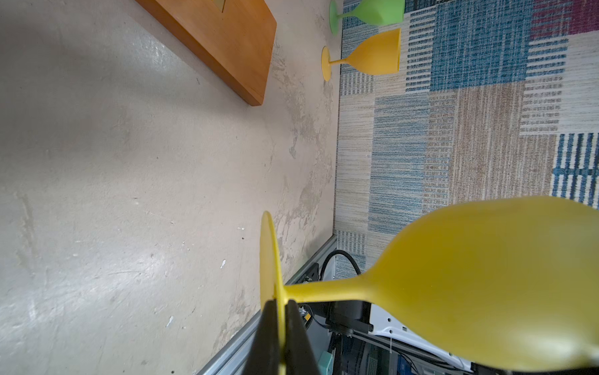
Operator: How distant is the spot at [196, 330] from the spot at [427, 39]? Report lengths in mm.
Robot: 828
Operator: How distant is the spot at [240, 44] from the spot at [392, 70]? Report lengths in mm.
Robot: 384
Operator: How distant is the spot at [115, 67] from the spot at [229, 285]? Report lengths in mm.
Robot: 256
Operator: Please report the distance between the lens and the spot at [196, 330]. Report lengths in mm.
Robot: 252
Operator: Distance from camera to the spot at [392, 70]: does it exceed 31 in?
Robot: No.
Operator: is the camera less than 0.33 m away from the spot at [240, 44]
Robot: Yes.
